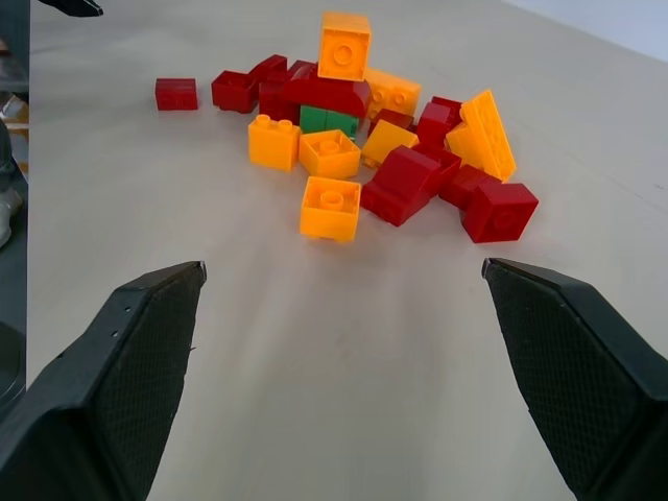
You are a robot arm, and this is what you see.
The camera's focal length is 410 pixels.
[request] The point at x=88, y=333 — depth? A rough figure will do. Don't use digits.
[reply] six centimetres
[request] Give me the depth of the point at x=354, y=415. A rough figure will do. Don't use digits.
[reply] sixteen centimetres
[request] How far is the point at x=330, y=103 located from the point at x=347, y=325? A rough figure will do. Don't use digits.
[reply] sixteen centimetres
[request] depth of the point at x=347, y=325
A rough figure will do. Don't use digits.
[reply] twenty centimetres
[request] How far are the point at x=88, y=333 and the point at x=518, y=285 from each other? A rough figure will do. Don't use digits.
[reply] eight centimetres
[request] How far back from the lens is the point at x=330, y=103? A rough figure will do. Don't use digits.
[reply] twenty-eight centimetres
